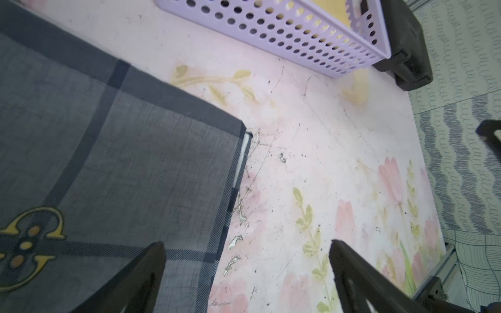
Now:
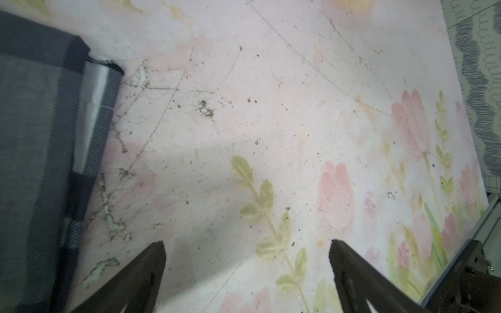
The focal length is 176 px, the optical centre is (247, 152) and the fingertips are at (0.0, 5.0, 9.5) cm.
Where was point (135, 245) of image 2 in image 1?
[249, 230]
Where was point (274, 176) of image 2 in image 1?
[313, 203]
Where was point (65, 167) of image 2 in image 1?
[231, 183]
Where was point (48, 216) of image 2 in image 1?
[224, 208]
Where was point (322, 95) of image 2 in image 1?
[338, 155]
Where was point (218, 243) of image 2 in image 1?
[284, 238]
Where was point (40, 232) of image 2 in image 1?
[220, 215]
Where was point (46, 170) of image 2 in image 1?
[226, 185]
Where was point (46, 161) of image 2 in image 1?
[226, 180]
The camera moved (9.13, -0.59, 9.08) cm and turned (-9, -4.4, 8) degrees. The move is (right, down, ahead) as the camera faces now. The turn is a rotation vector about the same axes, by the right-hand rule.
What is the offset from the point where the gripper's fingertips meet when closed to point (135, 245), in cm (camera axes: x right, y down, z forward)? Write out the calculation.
Match in image 1: (249, 230)
Lens distortion: small
Without the rotation = (249, 230) rotated by (9, 4.4, -8) degrees = (271, 197)
Parallax in x = 271 − 135 = 136 px
Pixels from centre = 271 − 247 = 24 px
Depth = (focal length × move right − pixels from centre × move ahead) / parallax = (176 × 9.13 − 24 × 9.08) / 136 = (1606.88 − 217.92) / 136 = 1388.96 / 136 = 10.2 cm
Right of the camera ≈ -6.5 cm
Down from the camera ≈ 5.0 cm
From the fingertips = (right, down, depth) − fingertips = (-6.5, 5.0, 10.2) − (0.0, 5.0, 9.5) = (-6.5, 0.0, 0.7) cm
If I closed now, would that point be between the fingertips? no
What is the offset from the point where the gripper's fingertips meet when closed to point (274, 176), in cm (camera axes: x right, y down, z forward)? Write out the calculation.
Match in image 1: (313, 203)
Lens distortion: small
Without the rotation = (313, 203) rotated by (9, 4.4, -8) degrees = (331, 165)
Parallax in x = 331 − 274 = 57 px
Pixels from centre = 331 − 247 = 84 px
Depth = (focal length × move right − pixels from centre × move ahead) / parallax = (176 × 9.13 − 84 × 9.08) / 57 = (1606.88 − 762.72) / 57 = 844.16 / 57 = 14.8 cm
Right of the camera = (x − centre x) × depth / focal length = (274 − 247) × 14.8 / 176 = 2.3 cm
Down from the camera = (y − centre y) × depth / focal length = (176 − 152) × 14.8 / 176 = 2.0 cm
From the fingertips = (right, down, depth) − fingertips = (2.3, 2.0, 14.8) − (0.0, 5.0, 9.5) = (2.3, -3.0, 5.3) cm
If I closed now, would that point be between the fingertips? no
